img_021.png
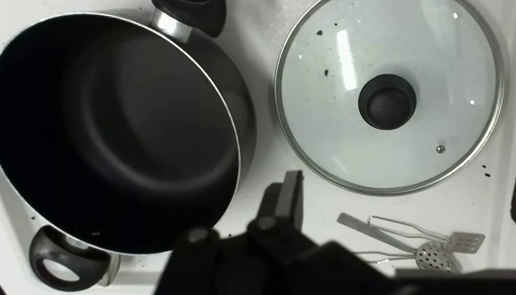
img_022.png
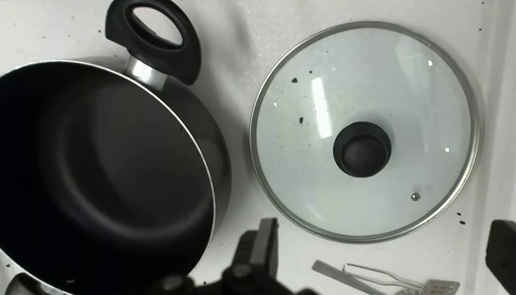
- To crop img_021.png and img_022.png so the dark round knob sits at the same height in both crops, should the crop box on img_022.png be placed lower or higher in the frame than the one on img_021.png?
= lower
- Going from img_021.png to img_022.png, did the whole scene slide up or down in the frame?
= down
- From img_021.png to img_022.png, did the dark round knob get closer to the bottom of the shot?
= yes
